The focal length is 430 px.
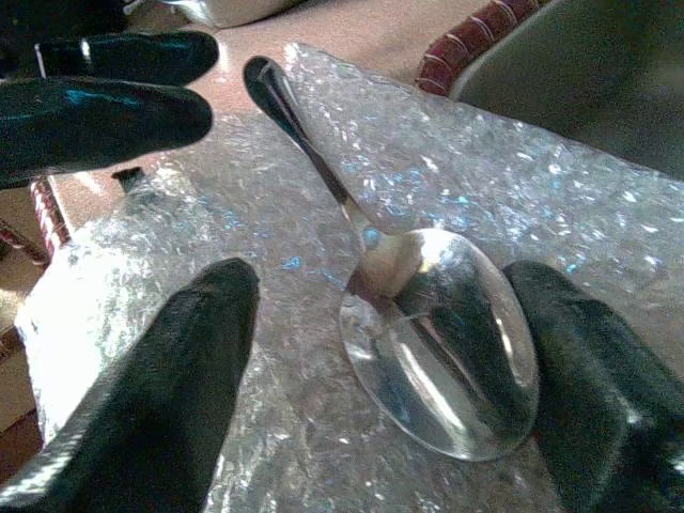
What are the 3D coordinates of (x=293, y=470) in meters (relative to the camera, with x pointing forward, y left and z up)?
(0.096, 0.011, -0.049)

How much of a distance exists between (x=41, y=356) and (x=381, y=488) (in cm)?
13.6

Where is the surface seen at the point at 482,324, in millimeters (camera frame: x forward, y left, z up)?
(90, -30, -15)

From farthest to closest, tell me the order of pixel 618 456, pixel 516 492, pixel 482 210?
pixel 482 210 > pixel 516 492 > pixel 618 456

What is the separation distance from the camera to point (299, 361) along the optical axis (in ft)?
0.37

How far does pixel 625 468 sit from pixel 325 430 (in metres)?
0.06

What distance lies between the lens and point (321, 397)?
4.13 inches

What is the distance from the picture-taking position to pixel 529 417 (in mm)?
80

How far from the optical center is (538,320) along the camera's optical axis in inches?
3.20

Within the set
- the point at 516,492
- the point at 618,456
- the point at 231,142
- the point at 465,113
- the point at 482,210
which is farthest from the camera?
the point at 231,142

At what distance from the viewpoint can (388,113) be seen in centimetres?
15.4

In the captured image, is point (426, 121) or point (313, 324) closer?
point (313, 324)

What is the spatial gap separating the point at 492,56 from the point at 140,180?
0.20 meters

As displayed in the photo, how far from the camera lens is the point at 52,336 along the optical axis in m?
0.16

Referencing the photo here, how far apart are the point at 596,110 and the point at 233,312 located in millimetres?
363

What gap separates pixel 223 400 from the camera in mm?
78

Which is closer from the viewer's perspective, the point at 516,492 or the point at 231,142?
the point at 516,492

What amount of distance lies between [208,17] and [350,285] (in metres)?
0.29

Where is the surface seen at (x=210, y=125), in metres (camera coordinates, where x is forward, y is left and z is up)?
(0.141, 0.043, 0.042)

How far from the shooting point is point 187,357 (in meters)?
0.06

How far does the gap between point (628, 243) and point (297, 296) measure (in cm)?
8.6

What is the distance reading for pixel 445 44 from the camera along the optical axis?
226 mm

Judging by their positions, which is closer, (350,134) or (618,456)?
(618,456)
